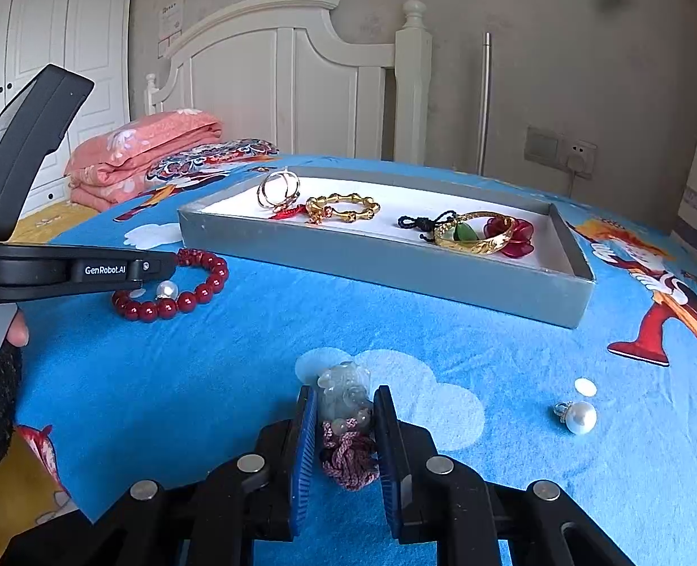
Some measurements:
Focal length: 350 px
Q1. Along the viewing direction, how far away is point column 260, row 528?
(a) 57 mm
(b) 28 mm
(c) 40 mm
A1. a

Q2. Given point column 586, row 428 and point column 459, row 483, return the one closer to the camera.
(a) point column 459, row 483
(b) point column 586, row 428
A2. a

Q3. what's the real distance point column 260, row 528 to point column 392, row 153
(a) 584 mm
(b) 966 mm
A3. b

Q4. the depth at point column 523, row 61?
(a) 643 mm
(b) 305 mm
(c) 1357 mm
A4. a

